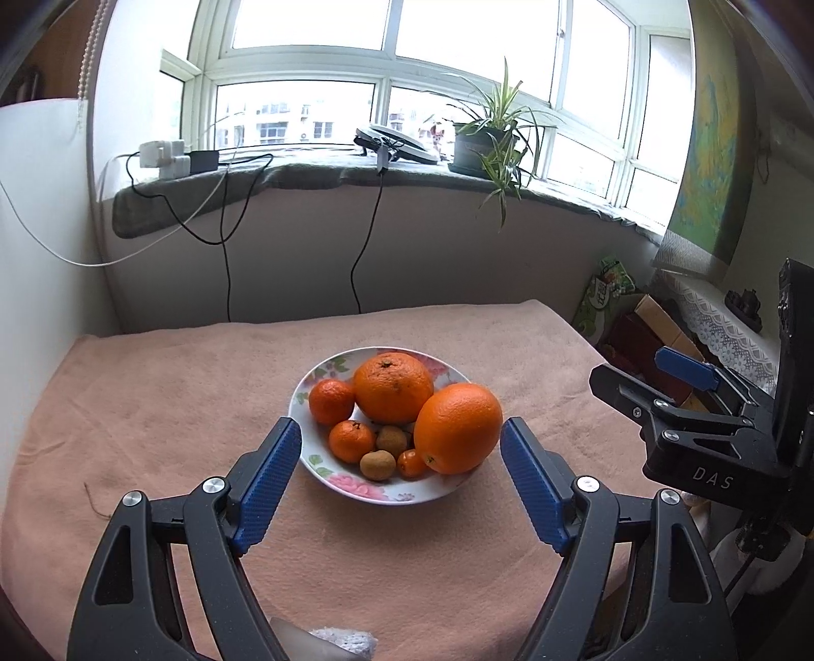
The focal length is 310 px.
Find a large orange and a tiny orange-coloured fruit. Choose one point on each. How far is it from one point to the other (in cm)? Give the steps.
Large orange: at (456, 432), depth: about 20.1 cm
Tiny orange-coloured fruit: at (331, 395), depth: about 24.8 cm
Gap across the image: about 9.5 cm
Depth gap = 24.8 - 20.1 = 4.7 cm
Distance = sqrt(gap across the image^2 + depth gap^2) = sqrt(9.5^2 + 4.7^2) = 10.6 cm
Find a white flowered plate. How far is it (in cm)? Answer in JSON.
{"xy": [335, 474], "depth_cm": 21.6}
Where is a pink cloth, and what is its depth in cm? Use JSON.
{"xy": [447, 579], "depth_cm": 17.2}
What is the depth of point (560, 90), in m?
1.08
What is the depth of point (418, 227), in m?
0.54
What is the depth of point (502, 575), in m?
0.17
